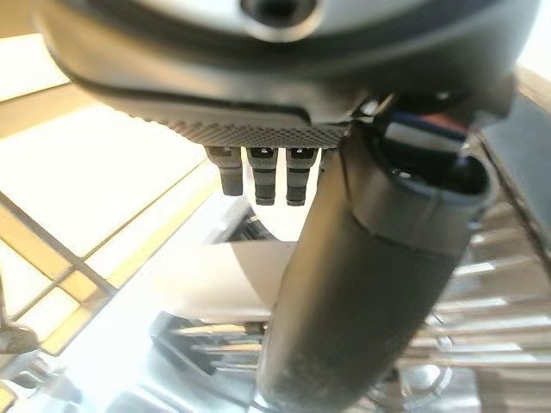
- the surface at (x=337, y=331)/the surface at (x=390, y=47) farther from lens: The surface at (x=337, y=331).
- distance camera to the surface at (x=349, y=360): 0.073 meters.
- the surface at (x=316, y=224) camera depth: 0.063 meters.
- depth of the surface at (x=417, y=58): 0.044 meters.
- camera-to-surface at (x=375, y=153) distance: 0.051 meters.
